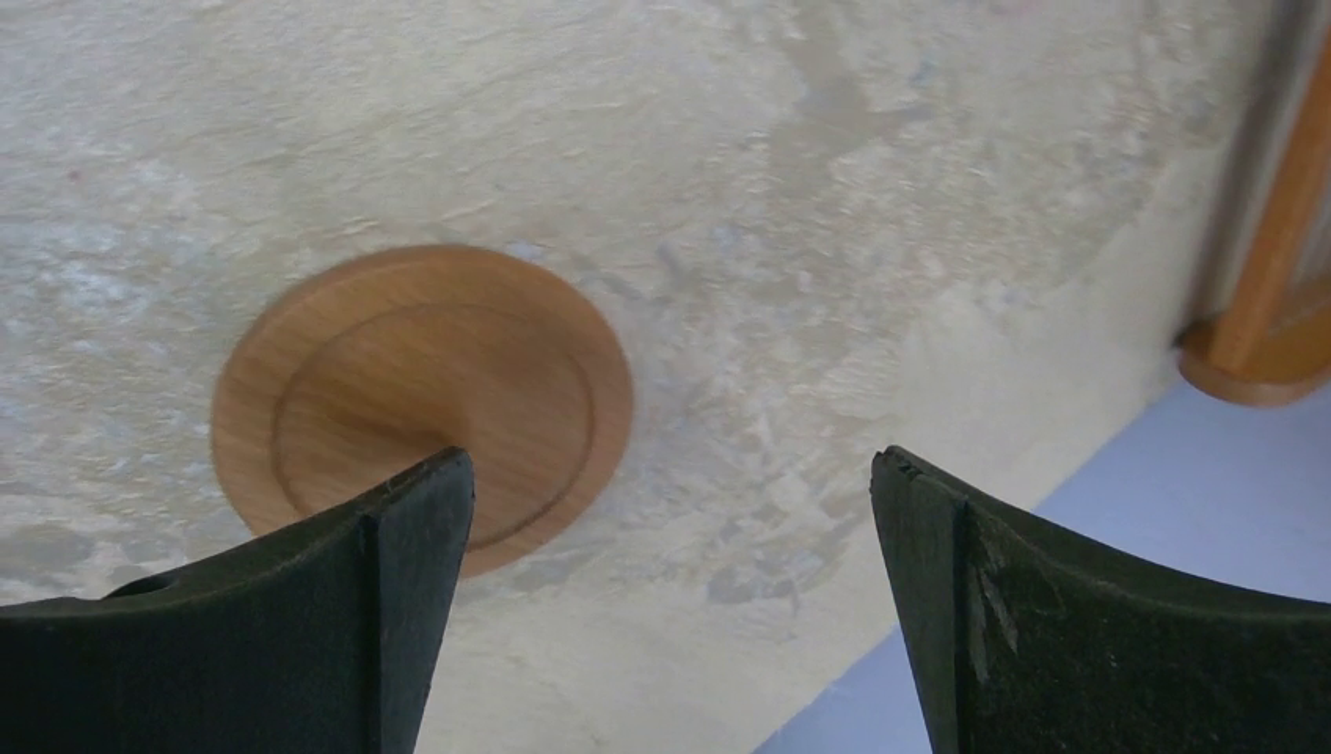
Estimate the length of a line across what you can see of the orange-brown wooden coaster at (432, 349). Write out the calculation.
Real size: about 9.0 cm
Opposite edges: (227, 364), (624, 441)
Size in the image = sqrt((624 - 227)^2 + (441 - 364)^2) = 404 px
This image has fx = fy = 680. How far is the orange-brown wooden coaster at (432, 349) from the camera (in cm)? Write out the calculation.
Depth = focal length * real size / size in the image = 680 * 9.0 / 404 = 15.1 cm
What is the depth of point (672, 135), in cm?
14.5
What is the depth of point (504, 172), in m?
0.136
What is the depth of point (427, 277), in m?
0.137
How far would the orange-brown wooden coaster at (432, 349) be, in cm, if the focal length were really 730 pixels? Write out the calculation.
Depth = focal length * real size / size in the image = 730 * 9.0 / 404 = 16.3 cm
